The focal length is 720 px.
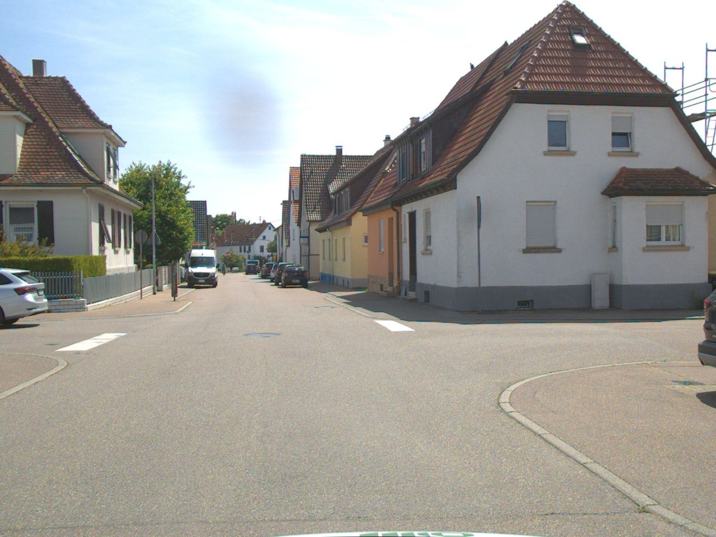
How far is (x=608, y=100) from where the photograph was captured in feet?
71.8

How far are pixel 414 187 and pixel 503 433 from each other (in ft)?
64.5

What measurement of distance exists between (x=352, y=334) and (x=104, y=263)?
596 inches

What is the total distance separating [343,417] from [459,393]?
2048mm

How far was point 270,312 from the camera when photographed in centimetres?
2291

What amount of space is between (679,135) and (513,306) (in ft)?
24.7

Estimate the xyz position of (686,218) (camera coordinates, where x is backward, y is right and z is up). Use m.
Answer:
(-21.72, 10.00, 1.45)

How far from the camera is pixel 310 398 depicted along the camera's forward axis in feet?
27.4

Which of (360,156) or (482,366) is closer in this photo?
(482,366)

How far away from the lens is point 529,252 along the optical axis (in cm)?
2166

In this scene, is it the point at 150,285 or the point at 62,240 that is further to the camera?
the point at 150,285

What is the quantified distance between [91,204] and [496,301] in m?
16.4

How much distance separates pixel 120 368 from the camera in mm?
10562

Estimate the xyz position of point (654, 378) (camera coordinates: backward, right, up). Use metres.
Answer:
(-9.72, 4.04, -1.43)

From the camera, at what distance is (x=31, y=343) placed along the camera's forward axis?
558 inches

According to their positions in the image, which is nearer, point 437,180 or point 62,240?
point 437,180

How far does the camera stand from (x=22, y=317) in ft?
58.1

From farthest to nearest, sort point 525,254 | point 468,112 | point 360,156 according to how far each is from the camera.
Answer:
1. point 360,156
2. point 468,112
3. point 525,254

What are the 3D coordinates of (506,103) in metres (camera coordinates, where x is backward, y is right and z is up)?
(-21.47, 4.43, 4.70)

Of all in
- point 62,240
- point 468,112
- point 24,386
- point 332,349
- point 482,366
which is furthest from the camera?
point 62,240

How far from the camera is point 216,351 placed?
41.1ft

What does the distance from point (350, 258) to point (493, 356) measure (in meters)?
30.1

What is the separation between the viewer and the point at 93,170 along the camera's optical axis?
105 feet
